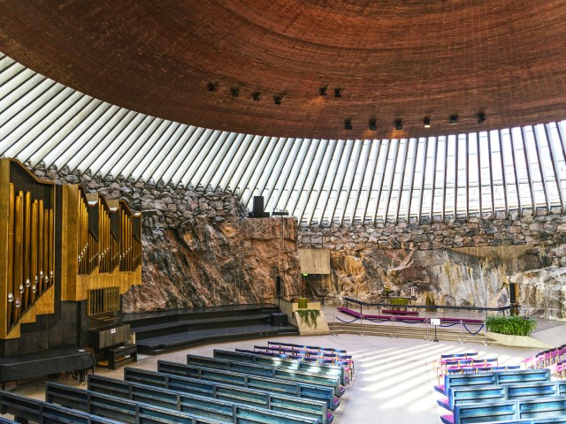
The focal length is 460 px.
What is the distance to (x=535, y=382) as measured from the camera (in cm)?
695

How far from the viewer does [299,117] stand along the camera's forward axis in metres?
12.1

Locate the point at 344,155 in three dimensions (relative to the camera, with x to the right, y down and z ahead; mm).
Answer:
(2579, -2394, 19266)

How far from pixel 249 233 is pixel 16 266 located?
13034 mm

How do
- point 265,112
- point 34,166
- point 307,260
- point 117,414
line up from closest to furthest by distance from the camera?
1. point 117,414
2. point 265,112
3. point 34,166
4. point 307,260

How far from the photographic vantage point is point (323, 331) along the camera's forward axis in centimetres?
1558

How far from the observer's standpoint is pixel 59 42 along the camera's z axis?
7.92 m

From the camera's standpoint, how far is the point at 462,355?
966cm

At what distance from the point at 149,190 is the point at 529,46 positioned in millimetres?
14601

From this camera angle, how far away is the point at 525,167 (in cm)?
1891

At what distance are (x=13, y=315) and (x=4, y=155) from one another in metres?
7.50

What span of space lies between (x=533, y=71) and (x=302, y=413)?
813cm

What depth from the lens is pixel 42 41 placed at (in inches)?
310

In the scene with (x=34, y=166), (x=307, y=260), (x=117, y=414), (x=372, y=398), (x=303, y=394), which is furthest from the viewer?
(x=307, y=260)

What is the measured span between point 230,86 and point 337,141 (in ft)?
30.5

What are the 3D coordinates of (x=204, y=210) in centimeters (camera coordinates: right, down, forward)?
(-338, -6, 1983)

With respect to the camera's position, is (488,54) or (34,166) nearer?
(488,54)

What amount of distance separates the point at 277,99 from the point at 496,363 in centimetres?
812

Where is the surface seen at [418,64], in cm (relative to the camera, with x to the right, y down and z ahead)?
(270, -293, 912)

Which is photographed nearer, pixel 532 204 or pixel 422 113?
pixel 422 113

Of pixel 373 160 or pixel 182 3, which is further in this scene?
pixel 373 160

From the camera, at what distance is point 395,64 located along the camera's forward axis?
910cm

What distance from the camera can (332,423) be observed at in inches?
268
